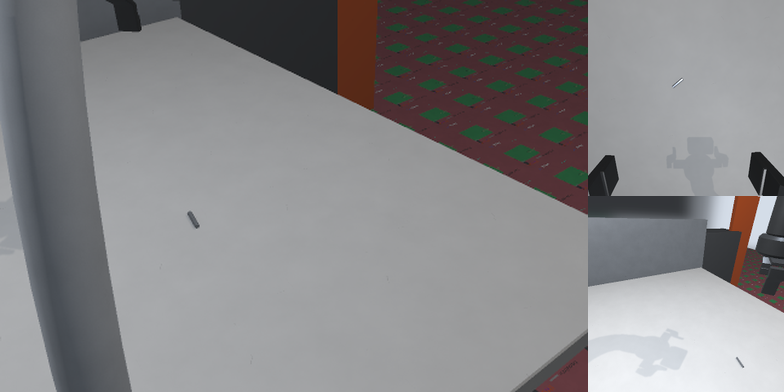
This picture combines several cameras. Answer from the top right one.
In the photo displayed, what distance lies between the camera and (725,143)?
43.1 centimetres

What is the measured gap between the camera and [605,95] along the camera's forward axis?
0.371 m

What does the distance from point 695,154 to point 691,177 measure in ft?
0.289

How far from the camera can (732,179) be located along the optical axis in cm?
47.4

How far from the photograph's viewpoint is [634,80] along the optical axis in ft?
1.193

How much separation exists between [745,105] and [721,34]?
0.197m

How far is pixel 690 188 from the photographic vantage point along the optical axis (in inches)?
18.81

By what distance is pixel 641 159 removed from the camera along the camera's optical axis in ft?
1.428

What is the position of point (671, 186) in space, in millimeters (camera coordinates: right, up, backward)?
(-49, -298, -473)

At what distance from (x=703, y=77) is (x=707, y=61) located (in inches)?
1.61

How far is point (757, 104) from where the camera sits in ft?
1.309

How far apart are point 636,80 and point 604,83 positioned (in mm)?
85

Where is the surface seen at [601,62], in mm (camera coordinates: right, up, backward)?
(-211, 89, -346)

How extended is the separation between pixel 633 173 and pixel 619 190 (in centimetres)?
8.6

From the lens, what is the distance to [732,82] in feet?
1.237

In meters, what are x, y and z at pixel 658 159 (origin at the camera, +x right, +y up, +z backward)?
(-0.087, -0.190, -0.438)

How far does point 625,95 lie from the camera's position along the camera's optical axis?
1.226 feet

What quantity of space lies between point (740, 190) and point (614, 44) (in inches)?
23.20
